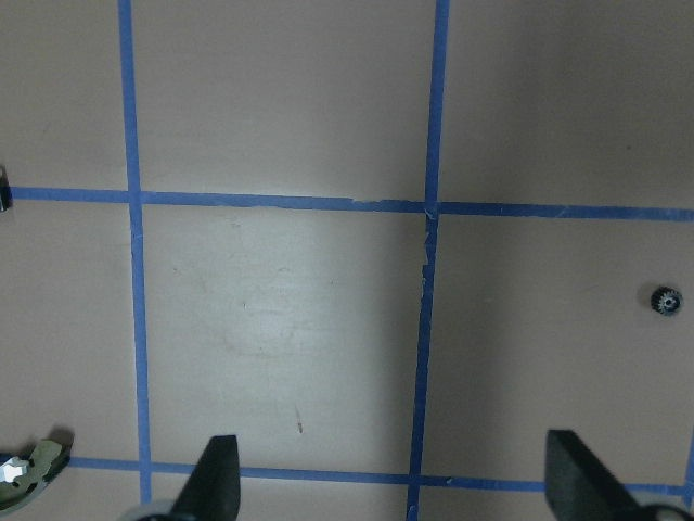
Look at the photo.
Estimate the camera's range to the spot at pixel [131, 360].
17.2 inches
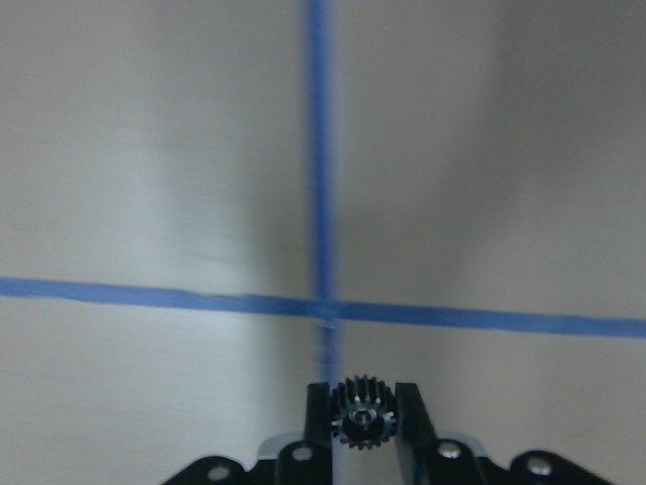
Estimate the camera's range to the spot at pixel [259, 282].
9.9 inches
